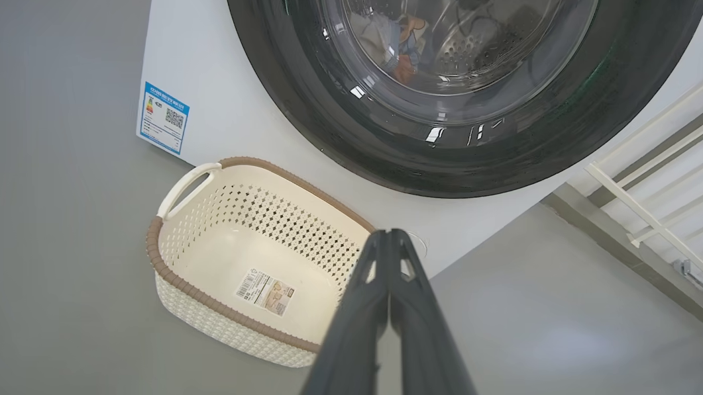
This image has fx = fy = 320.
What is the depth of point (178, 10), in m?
0.368
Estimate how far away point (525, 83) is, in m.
0.376
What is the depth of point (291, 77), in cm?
36.8
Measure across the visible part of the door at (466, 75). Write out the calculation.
Physical size ≈ 43.3 cm
Edges: (257, 75), (669, 75)
Size in the image = 669 - 257 = 412 px
